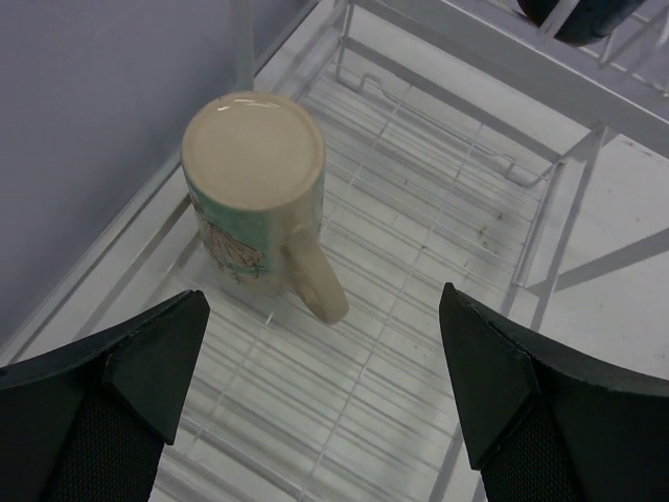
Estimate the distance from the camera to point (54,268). From where the picture was taken, point (54,268) is about 0.369 m away.
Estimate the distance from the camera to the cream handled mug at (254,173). The z-distance from the camera to the cream handled mug at (254,173) is 0.207 m.
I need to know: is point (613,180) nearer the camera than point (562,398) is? no
